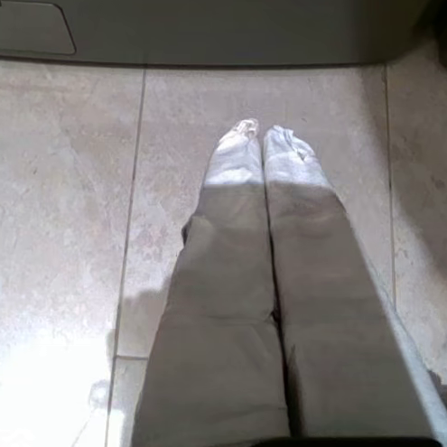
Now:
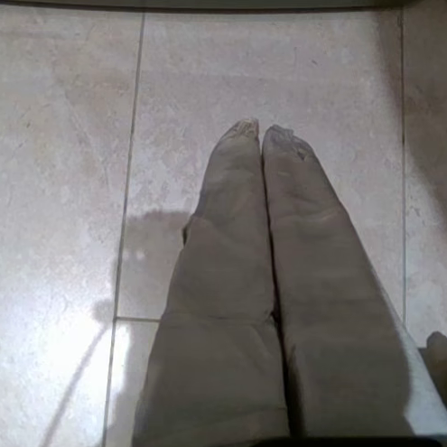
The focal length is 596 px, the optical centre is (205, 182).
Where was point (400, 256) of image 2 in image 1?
[390, 296]
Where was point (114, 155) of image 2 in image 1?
[116, 200]
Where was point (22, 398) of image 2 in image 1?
[21, 437]
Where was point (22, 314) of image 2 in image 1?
[24, 353]
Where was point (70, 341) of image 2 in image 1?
[71, 379]
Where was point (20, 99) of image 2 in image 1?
[28, 148]
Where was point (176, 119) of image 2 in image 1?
[175, 166]
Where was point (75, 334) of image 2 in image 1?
[76, 371]
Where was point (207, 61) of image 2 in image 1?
[204, 113]
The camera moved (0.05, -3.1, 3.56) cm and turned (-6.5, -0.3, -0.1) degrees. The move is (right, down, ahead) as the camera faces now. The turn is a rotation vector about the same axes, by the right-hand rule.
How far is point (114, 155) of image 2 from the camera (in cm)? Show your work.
Match in image 1: (116, 200)
Lens distortion: small
Without the rotation = (116, 200) rotated by (6.5, 0.3, 0.1) degrees = (119, 132)
Shift in y = 132 - 155 = -23 px
Pixels from centre = 132 - 182 = -50 px
Depth = (focal length * move down - pixels from centre * move ahead) / shift = (596 * (-3.1) - (-50) * 3.56) / (-23) = (-1847.6 - (-178)) / (-23) = -1669.6 / (-23) = 72.6 cm
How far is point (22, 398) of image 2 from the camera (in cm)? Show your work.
Match in image 1: (21, 437)
Lens distortion: small
Without the rotation = (21, 437) rotated by (6.5, 0.3, 0.1) degrees = (31, 360)
Shift in y = 360 - 398 = -38 px
Pixels from centre = 360 - 182 = 178 px
Depth = (focal length * move down - pixels from centre * move ahead) / shift = (596 * (-3.1) - 178 * 3.56) / (-38) = (-1847.6 - 633.68) / (-38) = -2481.28 / (-38) = 65.3 cm
